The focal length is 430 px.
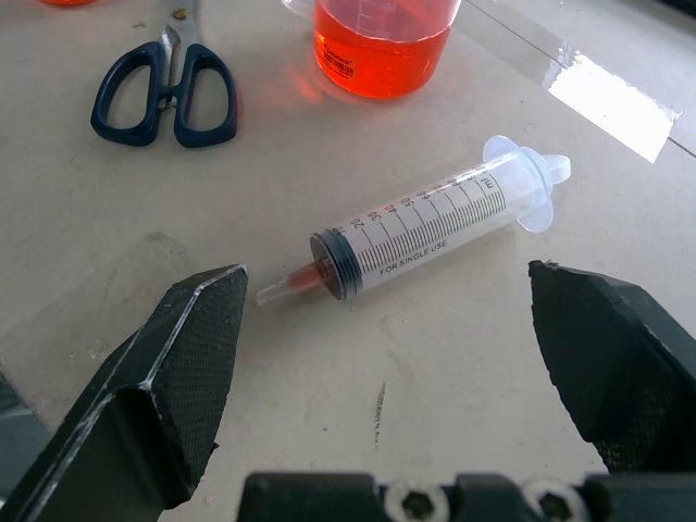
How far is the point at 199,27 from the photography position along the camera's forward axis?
0.285 meters

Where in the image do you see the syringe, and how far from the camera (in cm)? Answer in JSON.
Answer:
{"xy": [419, 234], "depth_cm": 21.4}

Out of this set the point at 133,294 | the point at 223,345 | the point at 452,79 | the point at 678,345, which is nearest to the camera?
the point at 678,345

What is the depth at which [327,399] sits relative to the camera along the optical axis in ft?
0.642

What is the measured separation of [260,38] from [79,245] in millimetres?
175

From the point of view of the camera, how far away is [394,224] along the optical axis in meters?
0.211

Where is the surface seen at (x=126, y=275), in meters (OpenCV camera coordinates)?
(-0.107, 0.007, 0.211)

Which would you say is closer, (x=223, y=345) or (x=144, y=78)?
(x=223, y=345)

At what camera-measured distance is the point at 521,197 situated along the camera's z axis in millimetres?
227

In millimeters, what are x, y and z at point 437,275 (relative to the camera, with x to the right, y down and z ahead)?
(48, 7, 220)

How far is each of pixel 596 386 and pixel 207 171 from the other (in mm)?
218

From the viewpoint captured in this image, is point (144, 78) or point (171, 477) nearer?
point (171, 477)

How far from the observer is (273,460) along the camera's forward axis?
7.23 inches

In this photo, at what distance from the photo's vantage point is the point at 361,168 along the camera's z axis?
24.7cm

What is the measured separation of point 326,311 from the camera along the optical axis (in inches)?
8.29

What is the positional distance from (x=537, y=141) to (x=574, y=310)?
0.685 ft

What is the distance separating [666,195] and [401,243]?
6.68 inches

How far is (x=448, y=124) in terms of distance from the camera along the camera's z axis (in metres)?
0.262
